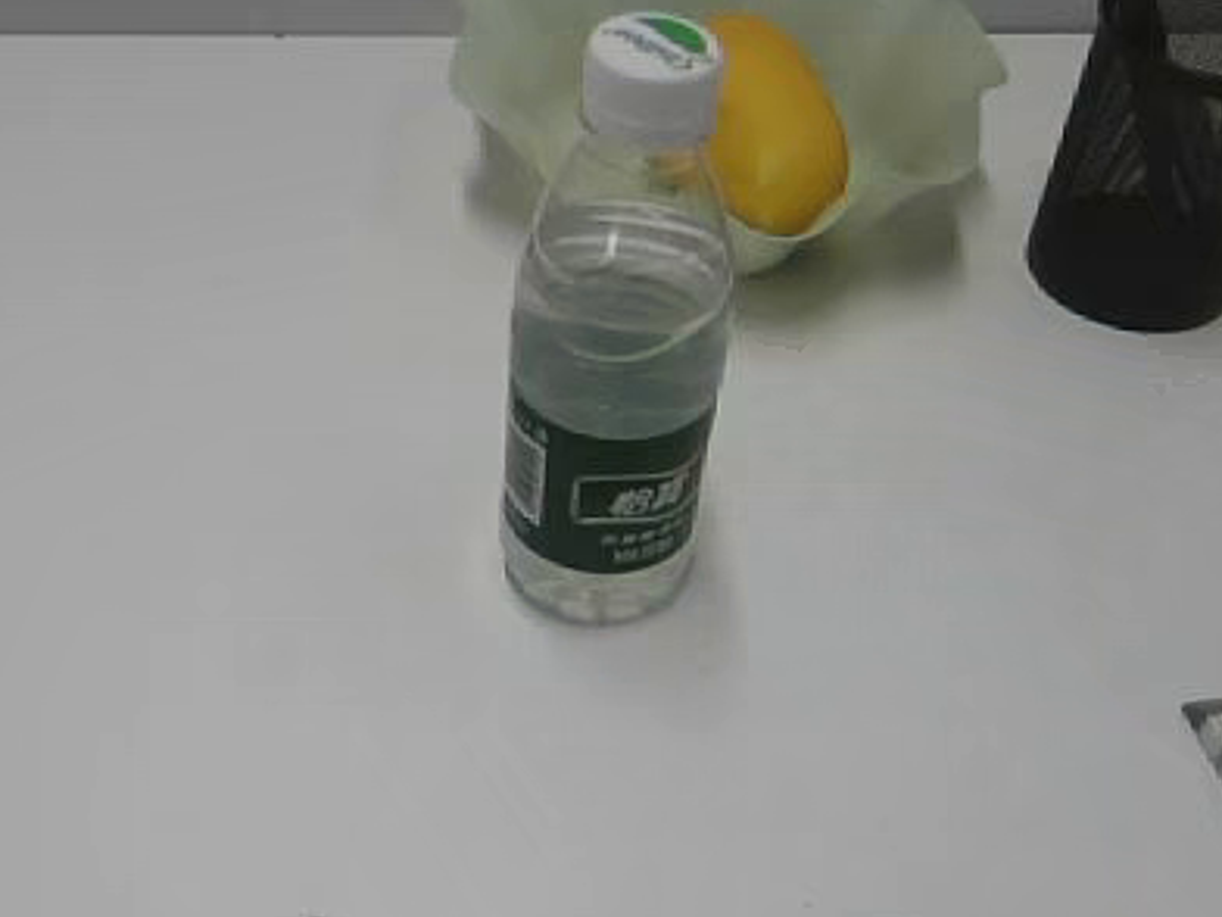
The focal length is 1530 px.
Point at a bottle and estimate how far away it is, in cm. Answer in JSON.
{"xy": [621, 285], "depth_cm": 37.7}
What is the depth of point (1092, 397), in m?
0.540
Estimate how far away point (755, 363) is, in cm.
54.4
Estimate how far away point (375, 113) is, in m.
0.635
